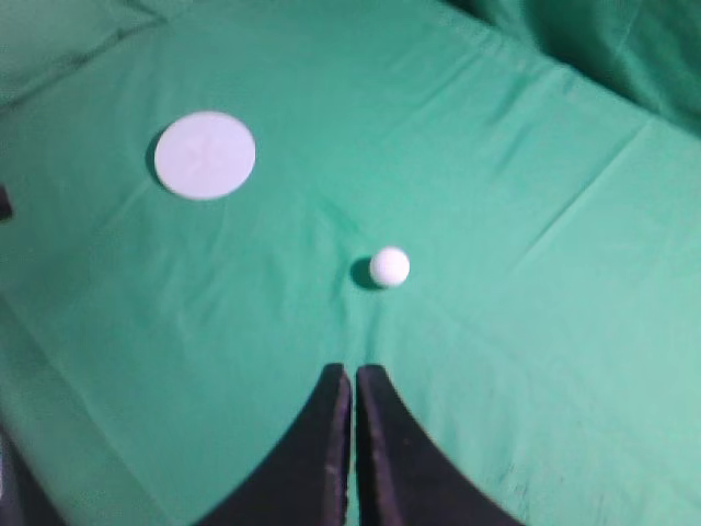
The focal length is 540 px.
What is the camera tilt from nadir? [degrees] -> 28°.
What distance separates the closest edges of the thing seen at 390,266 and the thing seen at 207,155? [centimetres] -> 20.2 centimeters.
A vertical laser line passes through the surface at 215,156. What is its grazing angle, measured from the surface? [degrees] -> 84°.
